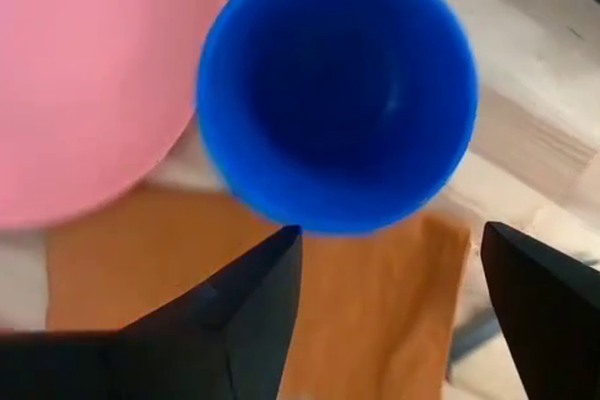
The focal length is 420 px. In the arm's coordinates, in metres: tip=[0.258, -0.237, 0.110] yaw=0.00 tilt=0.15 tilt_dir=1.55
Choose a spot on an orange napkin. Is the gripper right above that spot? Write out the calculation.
Orange napkin: pixel (136, 252)
Spot straight below the gripper: (384, 207)
Offset right in the picture: about -0.126 m
Offset up in the picture: about -0.051 m
Picture right, in the arm's axes = (cos(yaw), sin(yaw)) = (cos(0.00), sin(0.00)) = (1.000, 0.000)
Picture up, in the arm's axes = (-sin(yaw), cos(yaw)) = (0.000, 1.000)
Move = offset right * picture right + offset up * picture up = -0.126 * (1.000, 0.000) + (-0.051) * (0.000, 1.000) = (-0.126, -0.051) m
Target = tip + move = (0.258, -0.237) + (-0.126, -0.051) = (0.132, -0.288) m
Distance to move = sqrt((-0.126)^2 + (-0.051)^2) = 0.136 m
Lined up (within 0.02 m)? 0.136 >= 0.02, so no
